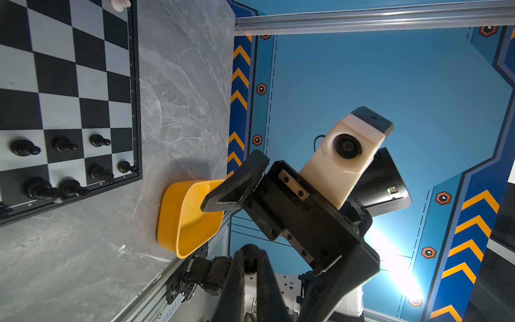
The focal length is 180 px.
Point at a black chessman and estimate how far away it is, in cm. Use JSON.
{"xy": [70, 186], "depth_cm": 21.8}
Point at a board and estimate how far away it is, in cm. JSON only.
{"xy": [70, 85], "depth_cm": 21.2}
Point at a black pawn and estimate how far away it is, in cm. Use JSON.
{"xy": [97, 140], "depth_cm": 24.3}
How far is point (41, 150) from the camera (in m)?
0.195
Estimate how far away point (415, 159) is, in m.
0.631
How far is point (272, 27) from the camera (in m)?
0.683
